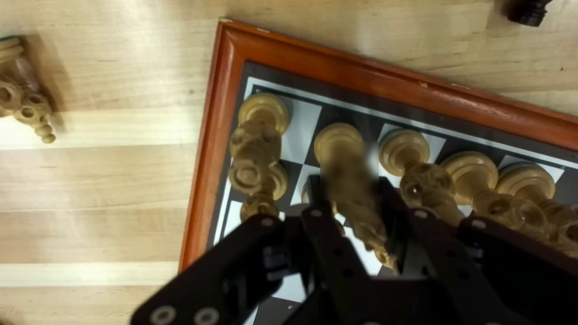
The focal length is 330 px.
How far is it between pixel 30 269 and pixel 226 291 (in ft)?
0.936

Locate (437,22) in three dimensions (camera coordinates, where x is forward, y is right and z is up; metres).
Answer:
(0.190, 0.085, 0.081)

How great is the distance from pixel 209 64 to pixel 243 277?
14.6cm

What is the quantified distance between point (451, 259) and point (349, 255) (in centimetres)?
2.9

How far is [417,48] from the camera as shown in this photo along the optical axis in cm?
19.6

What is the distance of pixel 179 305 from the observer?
81 millimetres

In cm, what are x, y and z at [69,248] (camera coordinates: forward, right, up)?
(27.1, -17.9, -7.0)

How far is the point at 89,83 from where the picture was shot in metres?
0.212

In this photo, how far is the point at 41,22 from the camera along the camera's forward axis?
19.8cm

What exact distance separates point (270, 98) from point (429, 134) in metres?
0.097

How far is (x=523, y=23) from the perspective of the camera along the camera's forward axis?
179 mm

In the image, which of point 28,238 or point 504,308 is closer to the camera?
point 504,308

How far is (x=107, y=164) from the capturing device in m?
0.236

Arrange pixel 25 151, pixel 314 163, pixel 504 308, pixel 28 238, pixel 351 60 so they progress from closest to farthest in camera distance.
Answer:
pixel 504 308
pixel 351 60
pixel 314 163
pixel 25 151
pixel 28 238

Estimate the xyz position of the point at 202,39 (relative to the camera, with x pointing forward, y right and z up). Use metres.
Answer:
(0.199, -0.052, 0.074)

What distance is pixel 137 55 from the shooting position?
0.204 metres

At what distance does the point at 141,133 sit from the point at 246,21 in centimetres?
10.3

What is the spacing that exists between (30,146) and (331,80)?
0.213m

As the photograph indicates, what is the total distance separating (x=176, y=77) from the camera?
0.684 ft

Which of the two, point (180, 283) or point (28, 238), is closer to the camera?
point (180, 283)

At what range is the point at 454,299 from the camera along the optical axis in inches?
3.02

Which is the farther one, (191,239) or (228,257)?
(191,239)

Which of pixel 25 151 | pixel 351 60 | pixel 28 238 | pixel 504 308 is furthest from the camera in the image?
pixel 28 238
